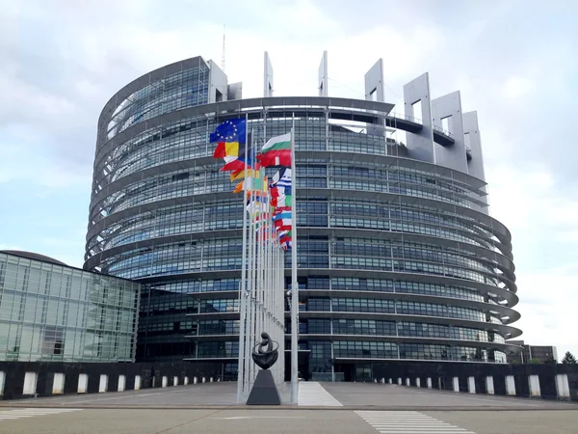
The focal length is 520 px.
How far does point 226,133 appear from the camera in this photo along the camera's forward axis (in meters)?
31.6

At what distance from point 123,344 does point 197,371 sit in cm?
1334

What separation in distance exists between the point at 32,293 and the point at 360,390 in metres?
35.9

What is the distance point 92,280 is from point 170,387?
22.2 meters

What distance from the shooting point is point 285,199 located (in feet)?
115

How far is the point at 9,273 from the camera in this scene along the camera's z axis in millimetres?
53281

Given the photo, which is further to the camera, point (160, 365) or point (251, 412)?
point (160, 365)

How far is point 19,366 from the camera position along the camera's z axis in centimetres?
2905

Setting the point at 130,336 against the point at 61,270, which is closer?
the point at 61,270

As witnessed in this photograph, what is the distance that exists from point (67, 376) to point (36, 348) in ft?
87.9

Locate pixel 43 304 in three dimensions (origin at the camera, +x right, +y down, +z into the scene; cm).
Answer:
(-2675, 951, 5716)

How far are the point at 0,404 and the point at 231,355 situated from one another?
56.2 metres

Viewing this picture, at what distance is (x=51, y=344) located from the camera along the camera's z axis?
189 ft

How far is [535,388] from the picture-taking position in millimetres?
30297

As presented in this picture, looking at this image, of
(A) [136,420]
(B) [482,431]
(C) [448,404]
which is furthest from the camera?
(C) [448,404]

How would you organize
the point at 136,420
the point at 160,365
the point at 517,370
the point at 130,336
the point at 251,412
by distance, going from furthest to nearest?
the point at 130,336
the point at 160,365
the point at 517,370
the point at 251,412
the point at 136,420

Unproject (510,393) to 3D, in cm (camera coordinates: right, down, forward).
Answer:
(1400, 1114, 3319)

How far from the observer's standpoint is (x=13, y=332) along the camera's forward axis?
2103 inches

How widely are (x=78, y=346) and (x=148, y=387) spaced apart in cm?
2017

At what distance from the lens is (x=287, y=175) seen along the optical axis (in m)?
34.4

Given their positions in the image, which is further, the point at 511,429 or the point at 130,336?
the point at 130,336

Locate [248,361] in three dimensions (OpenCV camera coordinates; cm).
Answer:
(-251, 883, 3212)

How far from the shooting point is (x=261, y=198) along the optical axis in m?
34.5
